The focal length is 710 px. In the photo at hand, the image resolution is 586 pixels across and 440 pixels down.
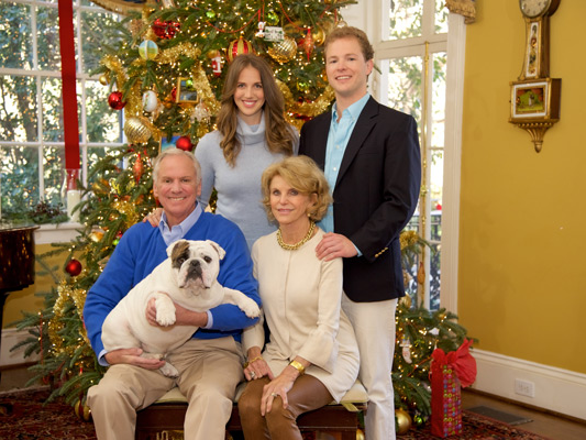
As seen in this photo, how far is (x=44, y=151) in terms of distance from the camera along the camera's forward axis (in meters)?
5.66

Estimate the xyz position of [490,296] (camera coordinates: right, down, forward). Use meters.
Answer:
(1.27, 0.49, 4.57)

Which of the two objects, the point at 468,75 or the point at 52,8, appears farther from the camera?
the point at 52,8

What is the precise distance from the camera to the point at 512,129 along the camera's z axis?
4415 millimetres

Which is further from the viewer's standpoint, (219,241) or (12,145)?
(12,145)

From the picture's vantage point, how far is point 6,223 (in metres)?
4.39

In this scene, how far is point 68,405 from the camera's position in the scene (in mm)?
4355

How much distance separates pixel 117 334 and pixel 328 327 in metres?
0.73

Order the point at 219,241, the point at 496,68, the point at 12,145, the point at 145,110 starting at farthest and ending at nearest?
the point at 12,145 → the point at 496,68 → the point at 145,110 → the point at 219,241

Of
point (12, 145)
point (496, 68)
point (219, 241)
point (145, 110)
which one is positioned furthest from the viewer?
point (12, 145)

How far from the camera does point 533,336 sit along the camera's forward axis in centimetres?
436

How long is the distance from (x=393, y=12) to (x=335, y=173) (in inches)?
119

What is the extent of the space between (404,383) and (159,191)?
192cm

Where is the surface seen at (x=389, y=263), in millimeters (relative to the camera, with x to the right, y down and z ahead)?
(364, 163, 2680)

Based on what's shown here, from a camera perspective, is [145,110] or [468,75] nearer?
[145,110]

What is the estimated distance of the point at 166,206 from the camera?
260 cm

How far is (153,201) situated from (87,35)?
2505 millimetres

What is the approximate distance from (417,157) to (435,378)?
1606 millimetres

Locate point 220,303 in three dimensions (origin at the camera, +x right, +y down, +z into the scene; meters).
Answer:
(-0.25, 0.29, 2.48)

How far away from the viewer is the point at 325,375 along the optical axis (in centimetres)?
247

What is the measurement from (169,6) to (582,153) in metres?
2.44

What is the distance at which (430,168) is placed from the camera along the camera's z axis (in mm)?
5109

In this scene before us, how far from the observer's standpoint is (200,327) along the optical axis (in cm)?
247
